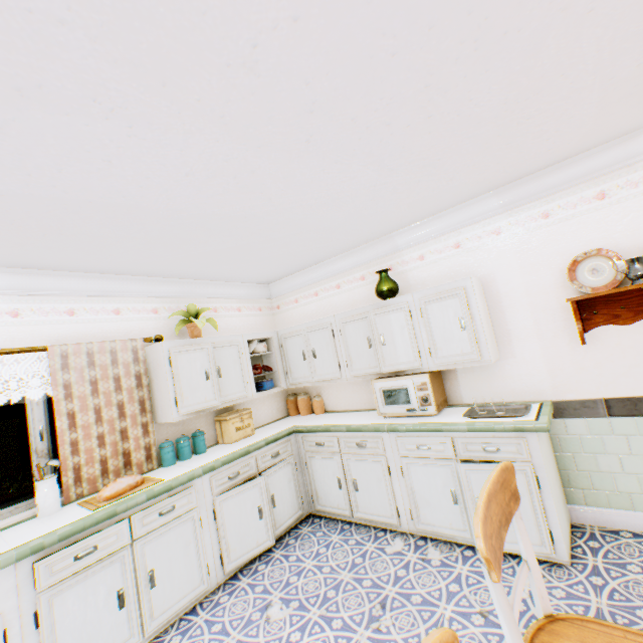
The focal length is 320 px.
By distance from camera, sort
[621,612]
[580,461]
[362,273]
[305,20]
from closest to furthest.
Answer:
[305,20]
[621,612]
[580,461]
[362,273]

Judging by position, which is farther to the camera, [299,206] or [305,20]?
[299,206]

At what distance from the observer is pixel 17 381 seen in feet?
9.31

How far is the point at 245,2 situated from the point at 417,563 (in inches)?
151

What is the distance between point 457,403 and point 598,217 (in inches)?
84.8

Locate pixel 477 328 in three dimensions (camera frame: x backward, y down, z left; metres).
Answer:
(-3.02, 0.06, -1.47)

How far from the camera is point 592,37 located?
1545 millimetres

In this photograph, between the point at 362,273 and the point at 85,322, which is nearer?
the point at 85,322

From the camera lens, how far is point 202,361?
3588mm

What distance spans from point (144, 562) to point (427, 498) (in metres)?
2.50

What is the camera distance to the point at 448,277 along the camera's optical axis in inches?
140

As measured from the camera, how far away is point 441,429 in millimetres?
2949

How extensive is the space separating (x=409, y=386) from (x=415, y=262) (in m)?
1.44

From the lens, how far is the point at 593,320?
282cm

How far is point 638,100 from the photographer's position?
7.00 feet

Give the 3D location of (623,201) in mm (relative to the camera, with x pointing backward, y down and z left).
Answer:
(-2676, -999, -2513)

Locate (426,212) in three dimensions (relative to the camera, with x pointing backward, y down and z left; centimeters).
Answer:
(-338, -115, -110)

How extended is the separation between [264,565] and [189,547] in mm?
840

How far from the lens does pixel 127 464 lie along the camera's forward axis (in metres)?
3.16

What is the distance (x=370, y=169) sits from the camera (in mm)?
2326

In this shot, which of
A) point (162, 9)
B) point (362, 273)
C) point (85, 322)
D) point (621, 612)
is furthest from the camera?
point (362, 273)

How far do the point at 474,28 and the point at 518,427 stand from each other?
259 cm
